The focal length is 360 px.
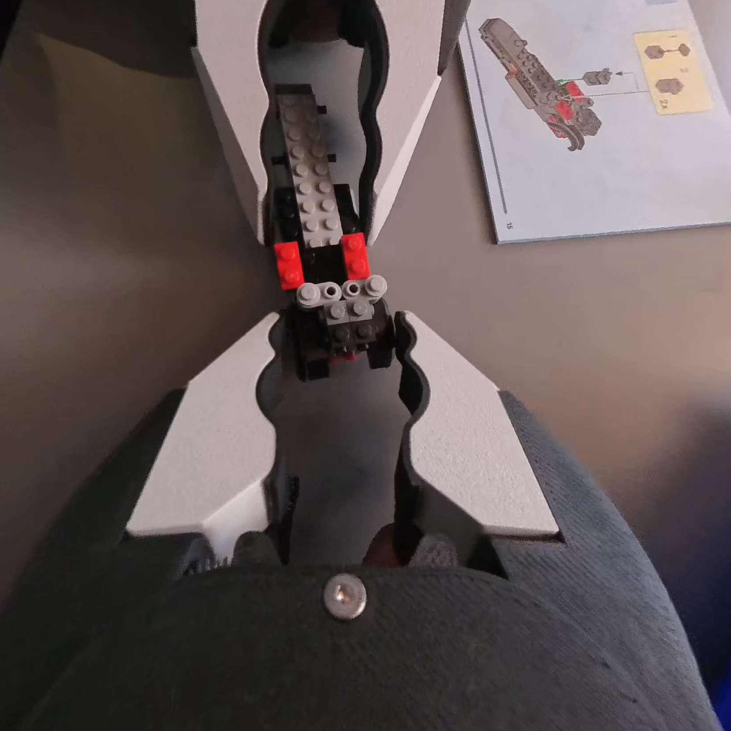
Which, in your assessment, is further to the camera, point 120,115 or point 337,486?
point 120,115

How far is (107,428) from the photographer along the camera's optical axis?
0.143 metres

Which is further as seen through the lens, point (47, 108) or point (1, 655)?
point (47, 108)

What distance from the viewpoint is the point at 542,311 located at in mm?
161

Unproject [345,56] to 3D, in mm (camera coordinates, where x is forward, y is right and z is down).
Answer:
(181, -11, -162)

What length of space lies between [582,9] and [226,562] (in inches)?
11.63

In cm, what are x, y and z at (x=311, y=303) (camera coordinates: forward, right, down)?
(12.1, -1.9, -2.1)

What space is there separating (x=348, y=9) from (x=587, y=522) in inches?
7.07

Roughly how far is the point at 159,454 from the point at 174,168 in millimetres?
155

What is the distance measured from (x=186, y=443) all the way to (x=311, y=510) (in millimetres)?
79

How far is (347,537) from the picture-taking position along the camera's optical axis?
141 millimetres

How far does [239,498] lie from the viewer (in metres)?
0.067

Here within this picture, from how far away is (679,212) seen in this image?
6.76 inches

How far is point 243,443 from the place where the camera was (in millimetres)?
77

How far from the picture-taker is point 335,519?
0.142 metres

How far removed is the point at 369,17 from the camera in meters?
0.112

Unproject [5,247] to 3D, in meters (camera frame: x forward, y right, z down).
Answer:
(0.153, -0.166, -0.054)

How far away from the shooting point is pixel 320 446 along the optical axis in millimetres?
146

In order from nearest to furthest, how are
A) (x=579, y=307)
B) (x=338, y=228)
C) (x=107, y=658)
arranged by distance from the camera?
(x=107, y=658)
(x=338, y=228)
(x=579, y=307)

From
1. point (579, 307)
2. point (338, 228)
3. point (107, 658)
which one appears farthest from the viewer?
point (579, 307)

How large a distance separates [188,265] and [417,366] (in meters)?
0.118

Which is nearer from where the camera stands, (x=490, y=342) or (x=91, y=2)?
(x=490, y=342)

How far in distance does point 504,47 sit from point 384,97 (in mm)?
117
